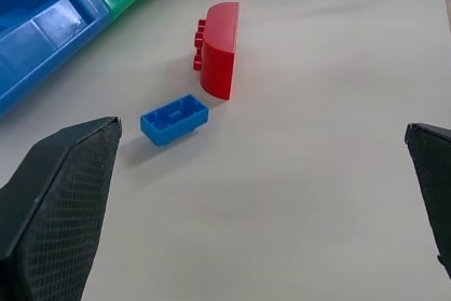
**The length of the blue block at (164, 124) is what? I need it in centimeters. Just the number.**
3.2

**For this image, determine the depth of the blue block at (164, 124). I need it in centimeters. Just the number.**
21.2

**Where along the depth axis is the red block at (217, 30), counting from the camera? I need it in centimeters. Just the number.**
23.9

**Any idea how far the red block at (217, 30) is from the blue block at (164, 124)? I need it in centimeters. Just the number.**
6.4

